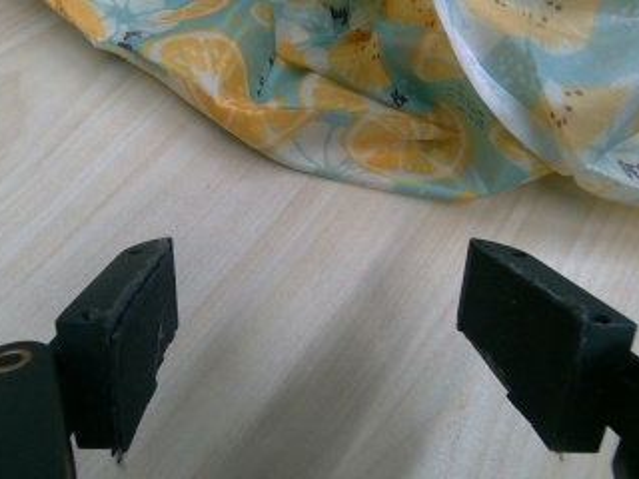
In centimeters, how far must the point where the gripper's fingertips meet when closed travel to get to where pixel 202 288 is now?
3.9

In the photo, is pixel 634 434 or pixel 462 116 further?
pixel 462 116

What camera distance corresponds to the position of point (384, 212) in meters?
0.149

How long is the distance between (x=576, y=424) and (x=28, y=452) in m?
0.079

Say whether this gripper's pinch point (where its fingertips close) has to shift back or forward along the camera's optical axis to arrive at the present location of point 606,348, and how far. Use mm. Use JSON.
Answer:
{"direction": "back", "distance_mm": 44}

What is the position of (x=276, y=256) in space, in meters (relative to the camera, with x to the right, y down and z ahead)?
(-0.014, 0.005, 0.137)

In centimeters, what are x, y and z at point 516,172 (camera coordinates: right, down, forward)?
(6.0, -2.1, 13.9)

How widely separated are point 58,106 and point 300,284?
0.105 meters

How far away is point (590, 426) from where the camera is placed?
7.4cm

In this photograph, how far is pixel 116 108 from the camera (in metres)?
0.148

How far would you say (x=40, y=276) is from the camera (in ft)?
0.403

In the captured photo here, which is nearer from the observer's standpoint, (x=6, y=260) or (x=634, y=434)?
(x=634, y=434)

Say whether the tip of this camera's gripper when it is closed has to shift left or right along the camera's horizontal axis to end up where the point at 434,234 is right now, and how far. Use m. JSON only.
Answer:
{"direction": "right", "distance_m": 0.039}

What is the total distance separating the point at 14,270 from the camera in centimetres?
12.2

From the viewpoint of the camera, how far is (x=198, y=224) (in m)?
0.137

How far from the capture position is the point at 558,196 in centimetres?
16.3

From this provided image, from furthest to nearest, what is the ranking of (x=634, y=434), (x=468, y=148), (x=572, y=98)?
(x=468, y=148) → (x=572, y=98) → (x=634, y=434)

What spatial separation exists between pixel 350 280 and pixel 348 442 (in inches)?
1.84

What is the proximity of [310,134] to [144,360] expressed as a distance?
0.094 meters

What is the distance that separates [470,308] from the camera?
0.096 m

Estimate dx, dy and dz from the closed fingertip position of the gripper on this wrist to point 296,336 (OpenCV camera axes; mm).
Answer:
(-7, 21, 15)

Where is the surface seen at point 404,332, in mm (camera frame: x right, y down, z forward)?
(26, 28, 135)

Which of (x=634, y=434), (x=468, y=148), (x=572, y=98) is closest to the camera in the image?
(x=634, y=434)

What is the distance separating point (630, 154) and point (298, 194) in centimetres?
10.4

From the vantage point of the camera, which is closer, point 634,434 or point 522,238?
point 634,434

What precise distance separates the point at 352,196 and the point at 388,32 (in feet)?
0.170

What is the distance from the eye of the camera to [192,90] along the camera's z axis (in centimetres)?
13.5
